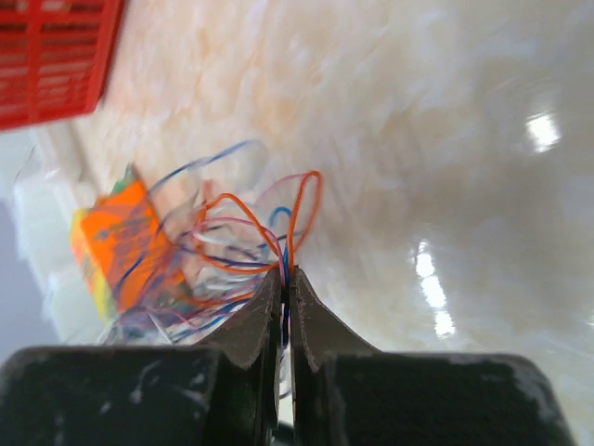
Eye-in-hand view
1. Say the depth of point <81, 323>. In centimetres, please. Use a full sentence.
Point <81, 323> has a depth from the camera of 54.2 centimetres.
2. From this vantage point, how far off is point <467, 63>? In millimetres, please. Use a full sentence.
From where the picture was taken, point <467, 63> is about 127 millimetres away.
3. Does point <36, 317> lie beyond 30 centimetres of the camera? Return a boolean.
true
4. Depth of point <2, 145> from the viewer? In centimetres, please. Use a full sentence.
The depth of point <2, 145> is 51.8 centimetres.
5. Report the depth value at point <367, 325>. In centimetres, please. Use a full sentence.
Relative to the camera, point <367, 325> sits at a depth of 19.7 centimetres.
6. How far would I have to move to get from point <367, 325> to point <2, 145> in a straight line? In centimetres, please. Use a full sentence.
The straight-line distance between point <367, 325> and point <2, 145> is 58.9 centimetres.
